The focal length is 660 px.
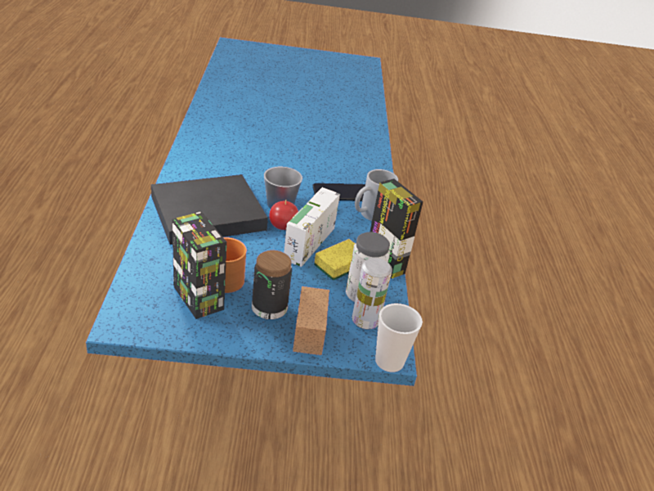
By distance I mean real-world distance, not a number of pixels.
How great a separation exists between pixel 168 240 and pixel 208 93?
0.733m

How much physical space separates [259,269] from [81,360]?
1264mm

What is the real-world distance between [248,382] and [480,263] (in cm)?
120.7

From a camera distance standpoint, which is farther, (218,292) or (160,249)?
(160,249)

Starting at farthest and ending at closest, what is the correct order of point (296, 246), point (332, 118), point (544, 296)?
point (544, 296)
point (332, 118)
point (296, 246)

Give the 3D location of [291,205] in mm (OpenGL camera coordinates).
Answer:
(-77, 85, -1422)

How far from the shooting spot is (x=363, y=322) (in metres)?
1.214

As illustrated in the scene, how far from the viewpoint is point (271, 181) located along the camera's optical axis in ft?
4.963

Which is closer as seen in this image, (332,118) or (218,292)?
(218,292)

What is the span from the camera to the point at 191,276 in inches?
45.33

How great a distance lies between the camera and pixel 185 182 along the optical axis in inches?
58.42

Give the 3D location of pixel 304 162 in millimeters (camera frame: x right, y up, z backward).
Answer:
(-58, 213, -1692)

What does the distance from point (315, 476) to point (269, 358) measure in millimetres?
923

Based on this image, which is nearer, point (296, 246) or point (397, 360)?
point (397, 360)

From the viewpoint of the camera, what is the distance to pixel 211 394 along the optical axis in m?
2.120

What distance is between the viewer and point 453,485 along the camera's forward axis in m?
1.959

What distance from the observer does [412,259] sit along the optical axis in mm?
2829

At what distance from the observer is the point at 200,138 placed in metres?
1.724

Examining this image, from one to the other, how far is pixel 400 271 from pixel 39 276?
5.400 ft

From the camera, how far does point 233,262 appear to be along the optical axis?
122.0 centimetres

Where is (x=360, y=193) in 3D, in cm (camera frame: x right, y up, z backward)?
(7.3, 11.5, -146.3)

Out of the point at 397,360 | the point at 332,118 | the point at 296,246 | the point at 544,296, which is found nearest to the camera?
the point at 397,360

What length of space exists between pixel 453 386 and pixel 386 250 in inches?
47.62
